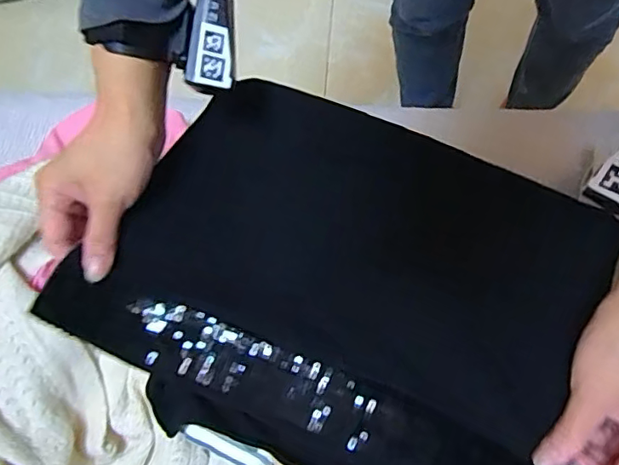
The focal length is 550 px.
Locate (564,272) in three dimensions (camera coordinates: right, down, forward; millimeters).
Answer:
(201, 31, 415)

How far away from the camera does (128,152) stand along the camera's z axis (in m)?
0.379

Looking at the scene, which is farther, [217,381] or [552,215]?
[552,215]

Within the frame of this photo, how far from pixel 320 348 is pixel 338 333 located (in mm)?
18

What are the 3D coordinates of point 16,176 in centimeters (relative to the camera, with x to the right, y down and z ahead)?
(-28.7, -5.3, 56.6)

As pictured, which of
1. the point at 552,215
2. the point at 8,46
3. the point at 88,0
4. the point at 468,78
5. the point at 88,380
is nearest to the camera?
the point at 88,0

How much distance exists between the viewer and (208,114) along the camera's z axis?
46.5cm

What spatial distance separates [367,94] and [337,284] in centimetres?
86.0

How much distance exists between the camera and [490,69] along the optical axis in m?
1.134

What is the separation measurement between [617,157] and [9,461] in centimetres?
52.5

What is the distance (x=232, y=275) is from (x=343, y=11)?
39.22 inches

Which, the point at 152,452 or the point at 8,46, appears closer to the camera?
the point at 152,452

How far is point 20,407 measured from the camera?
489 mm

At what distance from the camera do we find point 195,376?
392 millimetres

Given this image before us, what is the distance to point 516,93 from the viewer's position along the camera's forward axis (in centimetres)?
98.4

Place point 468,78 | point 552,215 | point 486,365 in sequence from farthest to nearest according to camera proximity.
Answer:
point 468,78, point 552,215, point 486,365

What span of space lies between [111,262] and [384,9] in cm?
104.5

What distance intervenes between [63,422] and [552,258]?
45.5cm

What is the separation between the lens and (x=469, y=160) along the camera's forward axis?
46.0 cm

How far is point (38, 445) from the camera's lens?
490 millimetres

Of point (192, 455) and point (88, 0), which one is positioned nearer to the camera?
point (88, 0)

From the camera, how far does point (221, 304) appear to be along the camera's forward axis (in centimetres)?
40.4

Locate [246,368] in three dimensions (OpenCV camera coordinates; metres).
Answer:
(-0.045, 0.098, 0.390)
